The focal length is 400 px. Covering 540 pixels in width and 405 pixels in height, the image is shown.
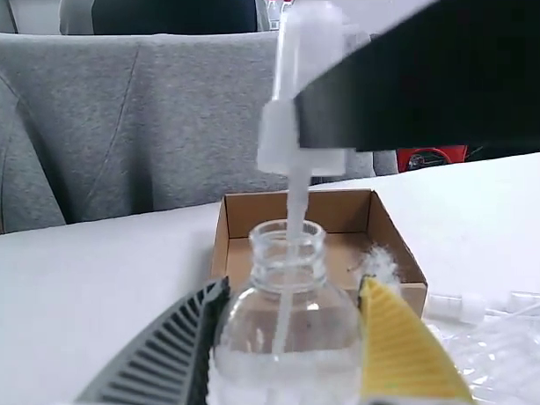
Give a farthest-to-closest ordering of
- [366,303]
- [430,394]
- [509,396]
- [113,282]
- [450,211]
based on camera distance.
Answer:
[450,211] > [113,282] > [509,396] > [366,303] > [430,394]

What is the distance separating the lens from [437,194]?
0.504 m

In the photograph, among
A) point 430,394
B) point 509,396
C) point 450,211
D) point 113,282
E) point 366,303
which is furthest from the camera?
point 450,211

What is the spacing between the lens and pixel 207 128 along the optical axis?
1.585 ft

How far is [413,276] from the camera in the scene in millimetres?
305

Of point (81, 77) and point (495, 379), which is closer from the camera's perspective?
point (495, 379)

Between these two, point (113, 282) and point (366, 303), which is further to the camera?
point (113, 282)

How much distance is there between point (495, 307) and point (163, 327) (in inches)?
12.34

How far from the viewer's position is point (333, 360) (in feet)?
0.349

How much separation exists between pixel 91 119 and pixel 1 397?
0.300 m

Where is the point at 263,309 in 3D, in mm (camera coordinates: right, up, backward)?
(-2, -30, -111)

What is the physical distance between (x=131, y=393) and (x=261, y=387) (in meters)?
0.035

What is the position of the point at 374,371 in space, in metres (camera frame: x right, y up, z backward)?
(0.025, -0.040, -0.094)

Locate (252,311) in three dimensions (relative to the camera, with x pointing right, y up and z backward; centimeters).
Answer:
(-0.5, -3.1, -11.2)

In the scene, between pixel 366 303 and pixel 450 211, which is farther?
pixel 450 211

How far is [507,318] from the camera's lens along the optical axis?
315mm

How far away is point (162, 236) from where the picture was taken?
17.67 inches

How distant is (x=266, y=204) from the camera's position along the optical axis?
44.8 centimetres

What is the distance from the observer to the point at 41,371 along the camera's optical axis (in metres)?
0.291

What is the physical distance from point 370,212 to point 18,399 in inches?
13.78

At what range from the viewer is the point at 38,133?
18.43 inches

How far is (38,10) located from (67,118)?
159.5 centimetres

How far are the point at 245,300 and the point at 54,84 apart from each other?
0.432 meters
